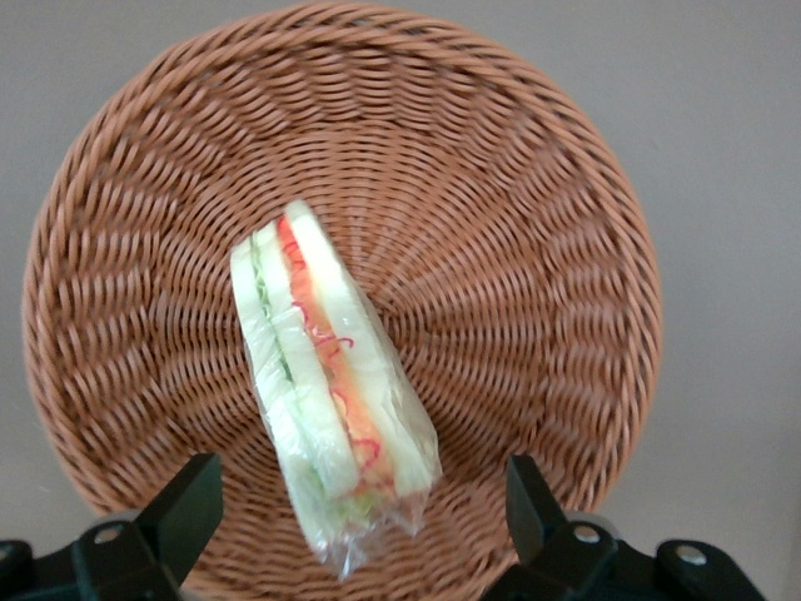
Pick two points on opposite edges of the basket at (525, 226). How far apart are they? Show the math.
True size ≈ 29.3 cm
Edges: (23, 301), (660, 301)
Size in pixels = 660 - 23 = 637 px
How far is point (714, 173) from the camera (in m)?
0.276
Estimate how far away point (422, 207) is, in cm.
26.1
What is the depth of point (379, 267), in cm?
26.6
